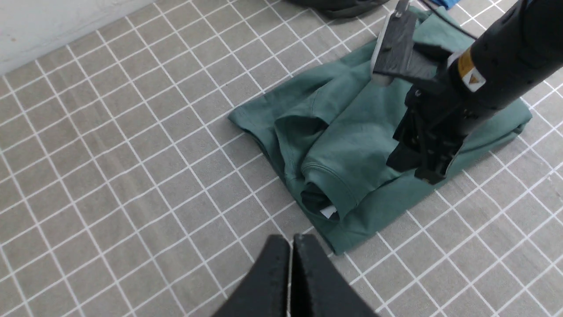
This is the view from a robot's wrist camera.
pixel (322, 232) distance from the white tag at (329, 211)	1.1 inches
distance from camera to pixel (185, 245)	18.9 inches
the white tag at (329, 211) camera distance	18.2 inches
